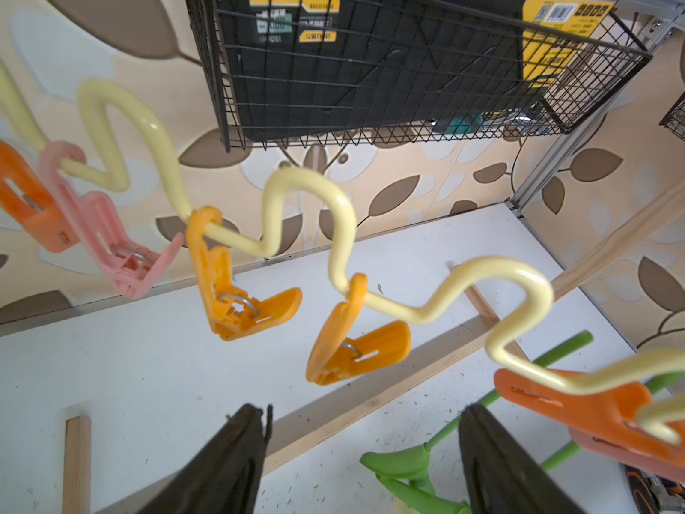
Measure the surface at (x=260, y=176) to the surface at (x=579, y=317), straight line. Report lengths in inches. 25.7 inches
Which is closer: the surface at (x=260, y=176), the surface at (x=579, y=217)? The surface at (x=260, y=176)
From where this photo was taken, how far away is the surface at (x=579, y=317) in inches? 21.6 inches
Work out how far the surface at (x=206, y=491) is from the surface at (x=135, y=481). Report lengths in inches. 15.2 inches
